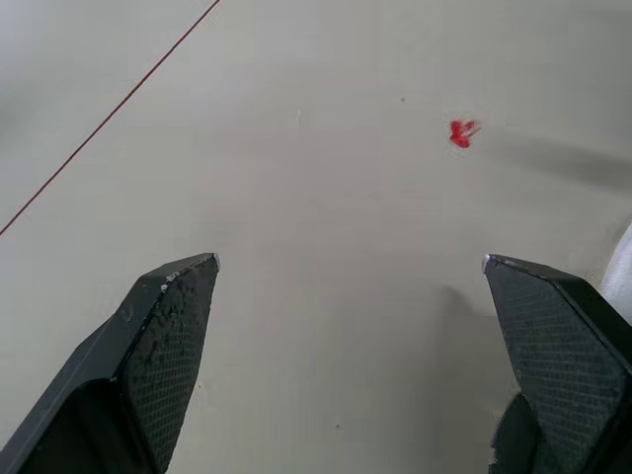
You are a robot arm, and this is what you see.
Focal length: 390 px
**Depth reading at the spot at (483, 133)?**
roughly 15.4 cm

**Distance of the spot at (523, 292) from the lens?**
roughly 8.2 cm

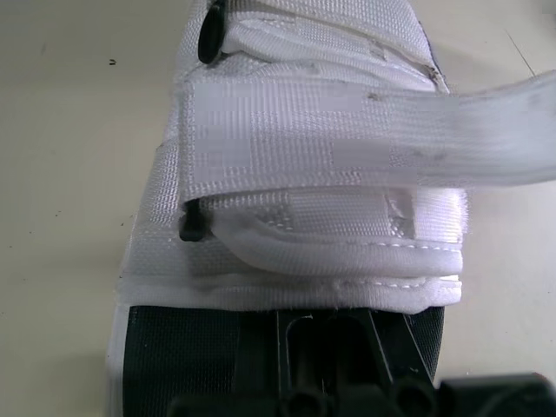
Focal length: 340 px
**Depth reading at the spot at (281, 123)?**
roughly 6.4 cm

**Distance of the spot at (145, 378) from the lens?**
roughly 8.5 cm

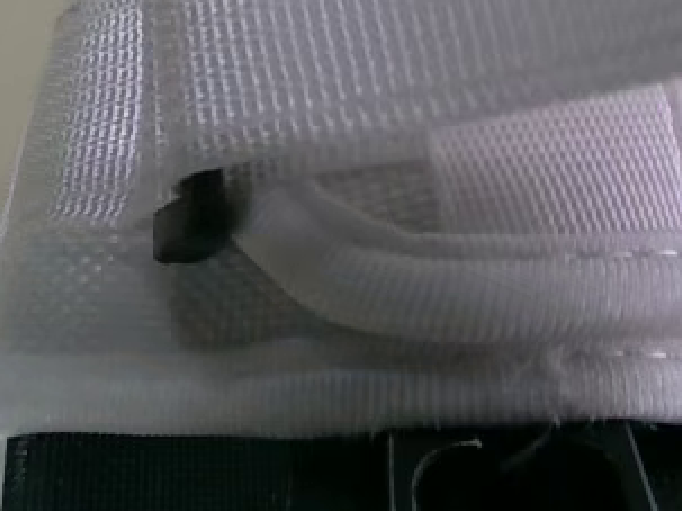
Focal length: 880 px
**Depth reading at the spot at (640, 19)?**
roughly 6.5 cm

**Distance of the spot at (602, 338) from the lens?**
roughly 6.8 cm

